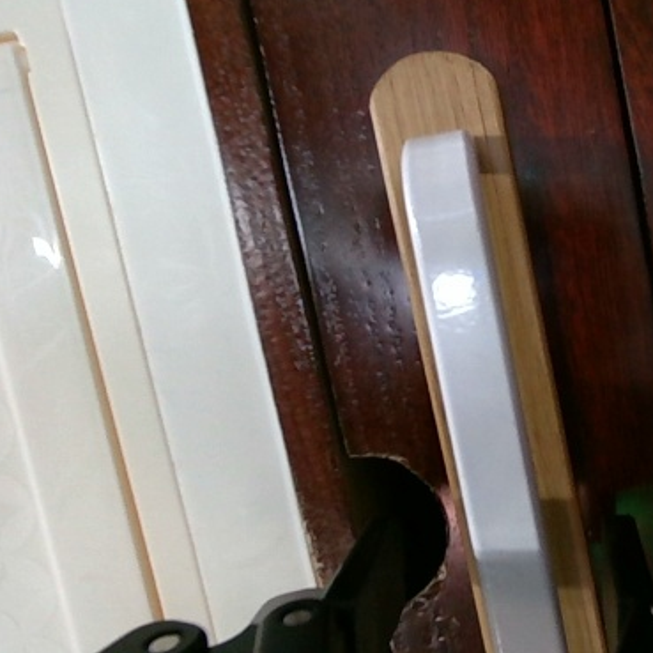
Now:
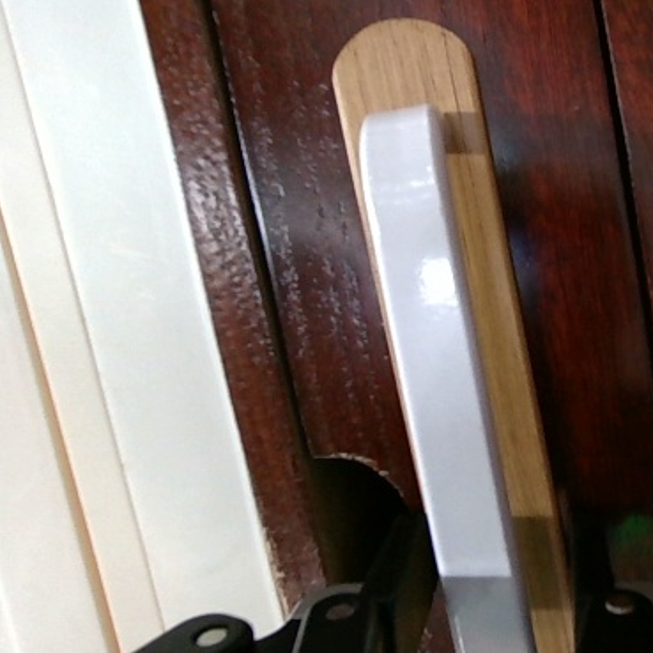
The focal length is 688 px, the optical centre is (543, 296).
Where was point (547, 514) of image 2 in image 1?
[568, 501]
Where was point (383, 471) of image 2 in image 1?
[414, 469]
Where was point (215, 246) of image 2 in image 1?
[260, 260]
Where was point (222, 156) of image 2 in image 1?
[268, 177]
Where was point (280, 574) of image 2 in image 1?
[319, 564]
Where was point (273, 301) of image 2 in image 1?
[313, 310]
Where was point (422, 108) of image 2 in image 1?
[457, 132]
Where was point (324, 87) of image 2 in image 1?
[362, 114]
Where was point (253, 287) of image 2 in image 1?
[296, 297]
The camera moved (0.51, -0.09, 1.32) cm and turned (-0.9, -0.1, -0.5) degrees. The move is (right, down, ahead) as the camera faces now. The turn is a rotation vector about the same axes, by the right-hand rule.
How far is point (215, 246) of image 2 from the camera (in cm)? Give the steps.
Match in image 1: (260, 260)
Lens distortion: small
Without the rotation = (260, 260) rotated by (0.9, 0.1, 0.5) degrees = (262, 247)
Disparity in x = 262 − 215 = 47 px
Pixels from centre = 262 − 543 = -281 px
Depth = (focal length × move right − pixels from centre × move ahead) ÷ disparity = (688 × 0.51 − (-281) × 1.32) ÷ 47 = (350.88 − (-370.92)) ÷ 47 = 721.8 ÷ 47 = 15.4 cm
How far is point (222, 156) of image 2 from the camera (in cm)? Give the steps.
Match in image 1: (268, 177)
Lens distortion: small
Without the rotation = (268, 177) rotated by (0.9, 0.1, 0.5) degrees = (270, 164)
Disparity in x = 270 − 222 = 48 px
Pixels from centre = 270 − 543 = -273 px
Depth = (focal length × move right − pixels from centre × move ahead) ÷ disparity = (688 × 0.51 − (-273) × 1.32) ÷ 48 = (350.88 − (-360.36)) ÷ 48 = 711.24 ÷ 48 = 14.8 cm
